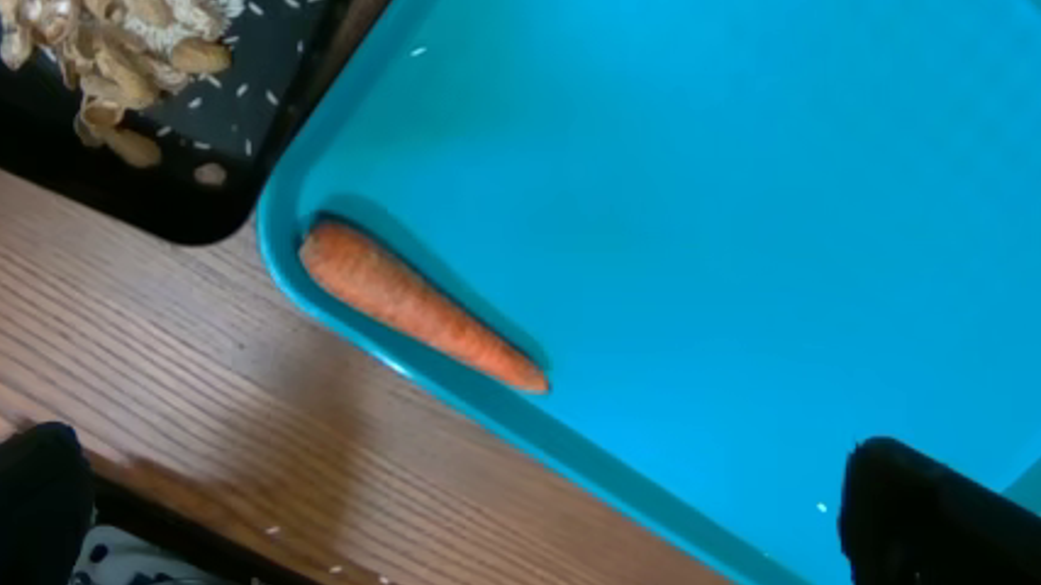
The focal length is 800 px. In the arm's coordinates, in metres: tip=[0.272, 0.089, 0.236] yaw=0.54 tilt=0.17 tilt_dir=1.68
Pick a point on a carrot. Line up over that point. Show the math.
Carrot: pixel (354, 269)
Going straight down, the gripper lands at: (423, 96)
Gap right in the picture ≈ -0.028 m
Gap up in the picture ≈ -0.066 m
Picture right, in the arm's axes = (cos(yaw), sin(yaw)) = (cos(0.54), sin(0.54)) = (0.858, 0.514)
Picture up, in the arm's axes = (-sin(yaw), cos(yaw)) = (-0.514, 0.858)
Move = gap right × picture right + gap up × picture up = -0.028 × (0.858, 0.514) + (-0.066) × (-0.514, 0.858) = (0.010, -0.071) m
Goal = tip + move = (0.272, 0.089) + (0.010, -0.071) = (0.282, 0.018) m
Distance to move = √(0.010² + (-0.071)²) = 0.072 m
Lined up before moving (within 0.02 m)? 0.072 ≥ 0.02, so no
